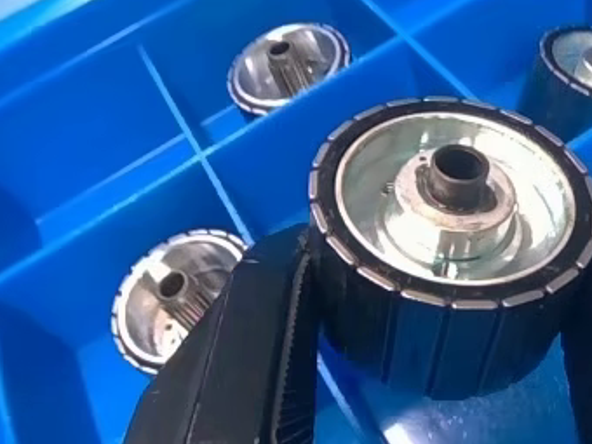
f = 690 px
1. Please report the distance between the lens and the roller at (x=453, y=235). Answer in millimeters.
80mm
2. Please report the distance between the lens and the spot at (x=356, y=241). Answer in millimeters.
82mm
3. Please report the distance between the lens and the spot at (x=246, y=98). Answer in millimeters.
166mm
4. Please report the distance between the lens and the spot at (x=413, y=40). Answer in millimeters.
152mm
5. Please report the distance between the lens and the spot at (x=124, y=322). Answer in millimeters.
148mm
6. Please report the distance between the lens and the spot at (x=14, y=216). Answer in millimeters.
180mm
